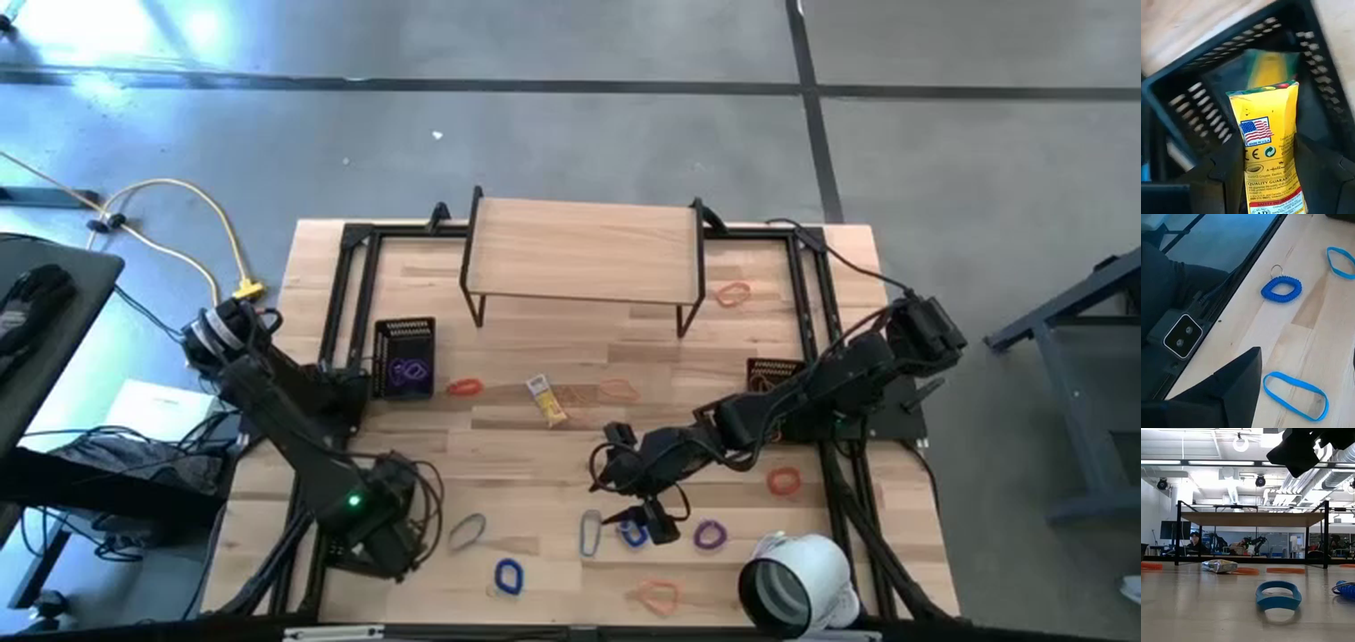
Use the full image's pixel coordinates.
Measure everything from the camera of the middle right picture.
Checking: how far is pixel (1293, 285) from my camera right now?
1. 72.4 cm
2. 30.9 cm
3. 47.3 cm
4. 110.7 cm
2.
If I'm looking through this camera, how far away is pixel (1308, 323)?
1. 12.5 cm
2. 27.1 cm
2.
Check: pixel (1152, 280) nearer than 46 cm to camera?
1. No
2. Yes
1.
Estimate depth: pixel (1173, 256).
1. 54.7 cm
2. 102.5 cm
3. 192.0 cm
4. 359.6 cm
3.
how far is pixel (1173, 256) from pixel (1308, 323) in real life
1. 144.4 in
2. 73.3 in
2.
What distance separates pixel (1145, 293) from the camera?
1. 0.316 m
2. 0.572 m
2.
